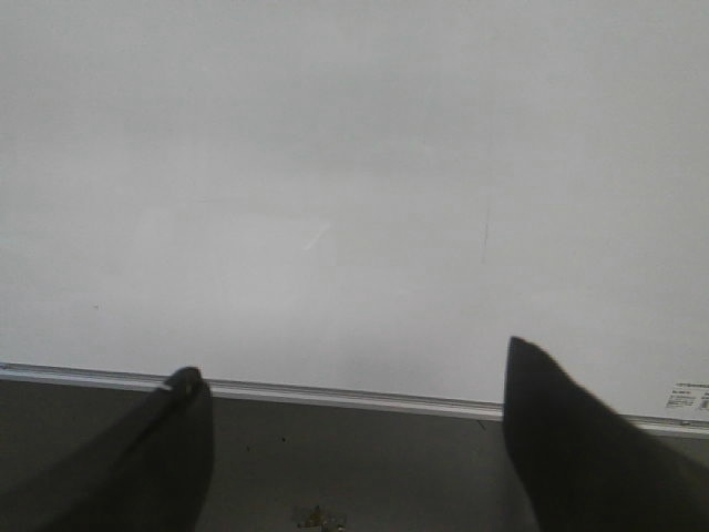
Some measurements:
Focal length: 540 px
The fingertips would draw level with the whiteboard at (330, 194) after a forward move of 22.7cm.
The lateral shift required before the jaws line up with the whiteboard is 1.7cm to the left.
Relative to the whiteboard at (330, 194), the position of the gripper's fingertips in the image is lower.
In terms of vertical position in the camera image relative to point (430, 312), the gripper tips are further down.
